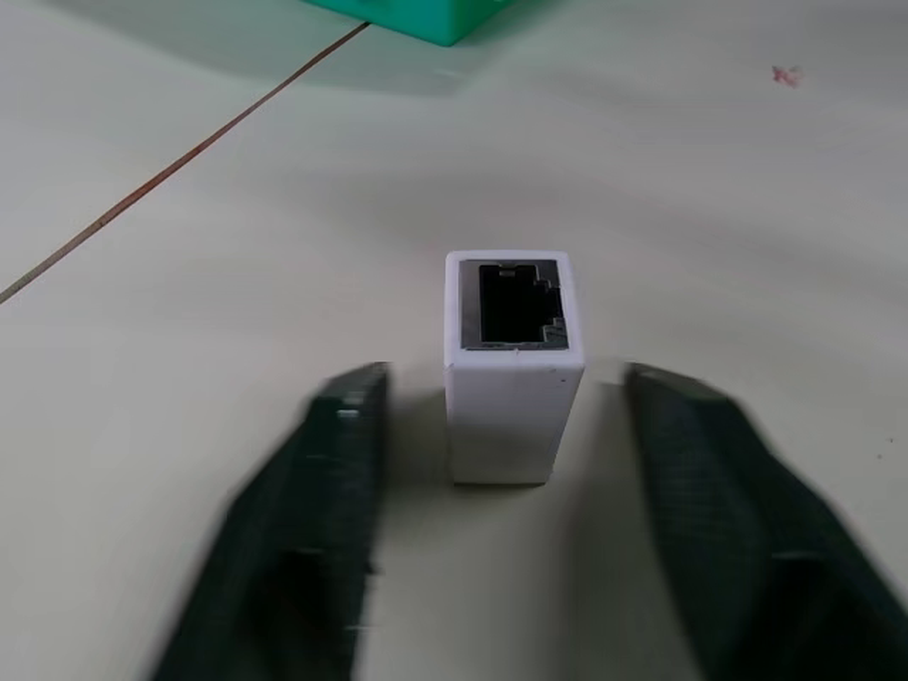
Measure the width of the white coupler from the image. [centimetres]
1.8
Compute the depth of the white coupler in camera coordinates. [centimetres]
7.3
